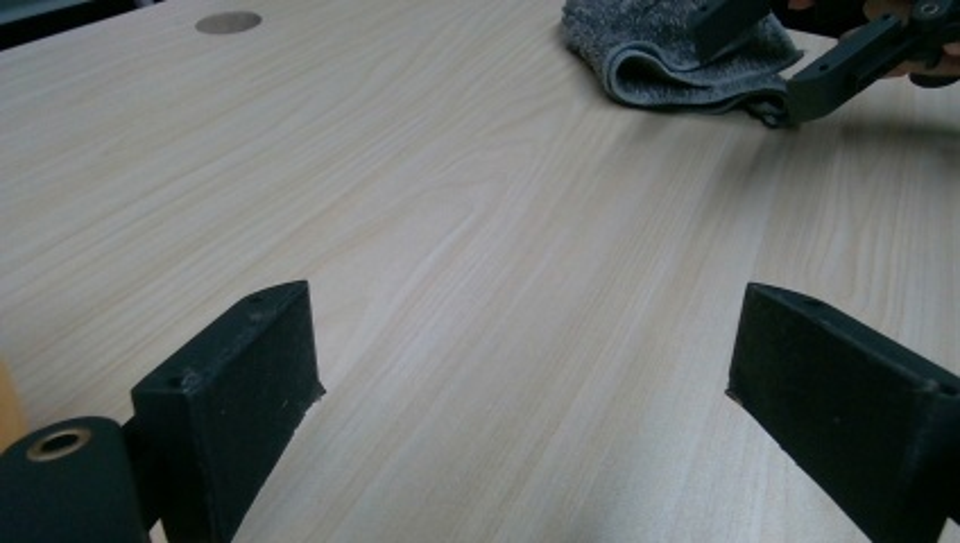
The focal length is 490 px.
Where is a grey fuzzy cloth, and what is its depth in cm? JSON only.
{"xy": [732, 84], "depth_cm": 30.6}
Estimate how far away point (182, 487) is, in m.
0.062
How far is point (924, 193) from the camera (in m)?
0.253
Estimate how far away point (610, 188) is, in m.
0.250
